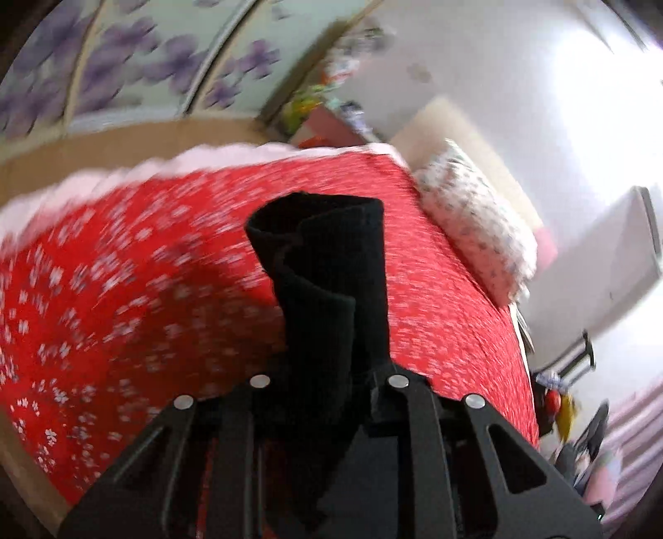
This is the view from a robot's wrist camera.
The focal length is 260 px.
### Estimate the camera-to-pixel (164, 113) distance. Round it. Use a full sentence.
Pixel (164, 113) has a depth from the camera of 99 cm.

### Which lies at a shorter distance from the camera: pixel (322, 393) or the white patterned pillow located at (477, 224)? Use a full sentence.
Checking pixel (322, 393) against the white patterned pillow located at (477, 224), the one with less depth is pixel (322, 393).

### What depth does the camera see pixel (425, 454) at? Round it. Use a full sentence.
Looking through the camera, pixel (425, 454) is about 5 cm away.

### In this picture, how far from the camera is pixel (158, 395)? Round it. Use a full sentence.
Pixel (158, 395) is at a depth of 13 cm.

